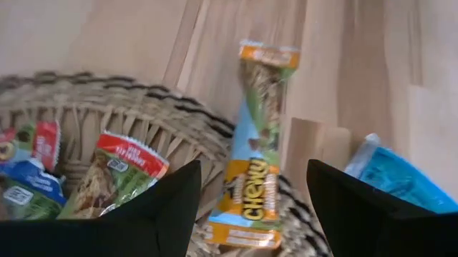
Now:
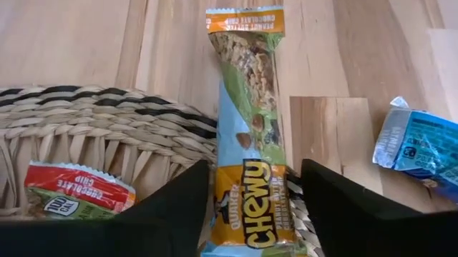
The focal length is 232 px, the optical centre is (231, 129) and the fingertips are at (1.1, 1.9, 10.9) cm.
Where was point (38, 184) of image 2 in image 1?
[104, 147]
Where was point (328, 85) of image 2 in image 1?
[322, 113]
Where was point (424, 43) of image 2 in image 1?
[403, 95]
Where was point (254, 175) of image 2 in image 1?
[256, 169]
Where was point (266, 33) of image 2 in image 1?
[283, 68]
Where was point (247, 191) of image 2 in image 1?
[249, 179]
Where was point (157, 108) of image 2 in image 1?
[191, 107]
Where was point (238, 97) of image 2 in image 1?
[254, 113]
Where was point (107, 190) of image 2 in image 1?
[149, 160]
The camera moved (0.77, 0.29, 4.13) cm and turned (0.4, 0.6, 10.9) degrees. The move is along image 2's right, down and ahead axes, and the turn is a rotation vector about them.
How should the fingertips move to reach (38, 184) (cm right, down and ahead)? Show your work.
Same point in image 1: (104, 147)
Lens distortion: small
Corrected for the turn = (104, 147) rotated by (-0.4, -0.6, -10.9) degrees = (107, 173)
Parallax in x = 107 - 38 = 69 px
Pixels from centre = 107 - 231 = -124 px
Depth = (focal length * move right - pixels from centre * move ahead) / parallax = (232 * 0.77 - (-124) * 4.13) / 69 = (178.64 - (-512.12)) / 69 = 690.76 / 69 = 10.0 cm
Right of the camera ~ -8.5 cm
Down from the camera ~ 2.4 cm
Offset = (right, down, depth) - fingertips = (-8.5, 2.4, 10.0) - (1.1, 1.9, 10.9) = (-9.6, 0.5, -0.9) cm
Would the fingertips close on that exact spot? no
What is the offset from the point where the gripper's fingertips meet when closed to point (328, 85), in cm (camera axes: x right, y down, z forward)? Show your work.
Same point in image 1: (322, 113)
Lens distortion: small
Corrected for the turn = (322, 113) rotated by (-0.4, -0.6, -10.9) degrees = (315, 98)
Parallax in x = 315 - 328 = -13 px
Pixels from centre = 315 - 231 = 84 px
Depth = (focal length * move right - pixels from centre * move ahead) / parallax = (232 * 0.77 - 84 * 4.13) / (-13) = (178.64 - 346.92) / (-13) = -168.28 / (-13) = 12.9 cm
Right of the camera = (x - centre x) * depth / focal length = (328 - 231) * 12.9 / 232 = 5.4 cm
Down from the camera = (y - centre y) * depth / focal length = (85 - 129) * 12.9 / 232 = -2.4 cm
Offset = (right, down, depth) - fingertips = (5.4, -2.4, 12.9) - (1.1, 1.9, 10.9) = (4.3, -4.3, 2.0) cm
Would the fingertips close on that exact spot? no
